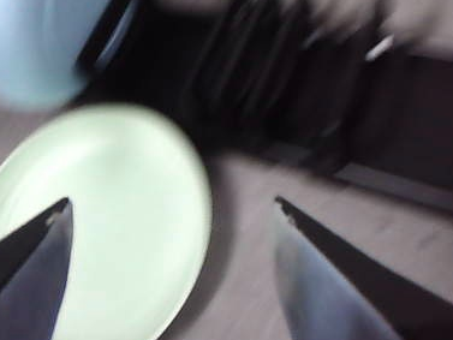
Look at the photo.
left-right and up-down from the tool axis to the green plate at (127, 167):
Left: 3.6 cm, then down: 12.9 cm.
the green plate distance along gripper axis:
27.9 cm.
